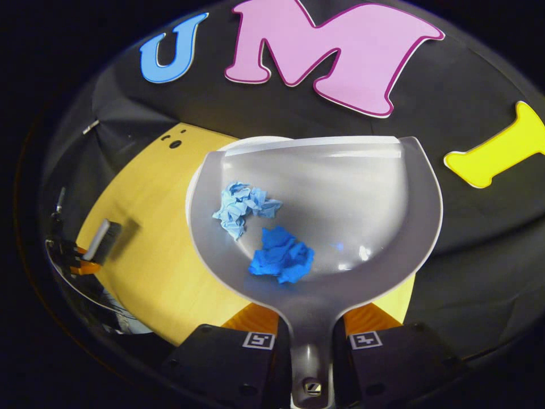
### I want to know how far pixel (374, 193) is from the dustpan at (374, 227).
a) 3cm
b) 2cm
a)

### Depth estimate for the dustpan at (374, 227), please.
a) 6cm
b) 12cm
b)

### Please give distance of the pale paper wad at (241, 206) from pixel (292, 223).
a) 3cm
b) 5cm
b)

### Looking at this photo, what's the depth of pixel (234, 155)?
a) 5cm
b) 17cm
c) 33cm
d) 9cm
b)

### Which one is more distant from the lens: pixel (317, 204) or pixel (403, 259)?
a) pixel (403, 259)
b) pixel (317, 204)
b)

